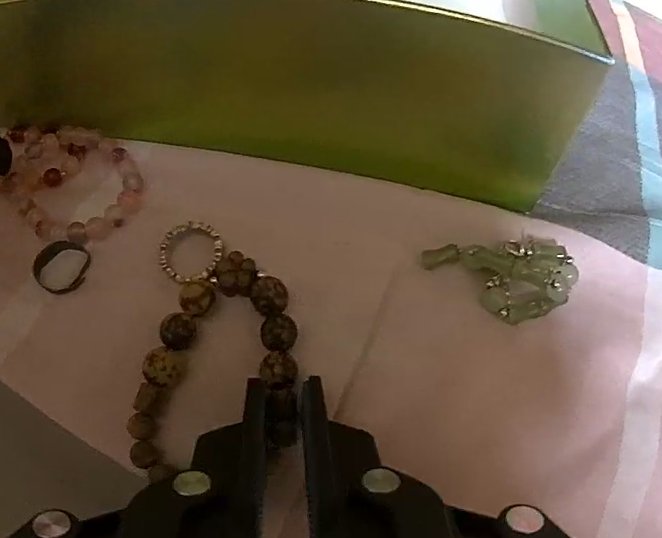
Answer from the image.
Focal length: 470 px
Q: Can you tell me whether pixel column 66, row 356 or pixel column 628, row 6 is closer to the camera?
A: pixel column 66, row 356
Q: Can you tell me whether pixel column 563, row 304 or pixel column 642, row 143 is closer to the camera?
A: pixel column 563, row 304
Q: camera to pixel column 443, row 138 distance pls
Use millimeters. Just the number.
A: 139
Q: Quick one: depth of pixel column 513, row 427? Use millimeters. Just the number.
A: 123
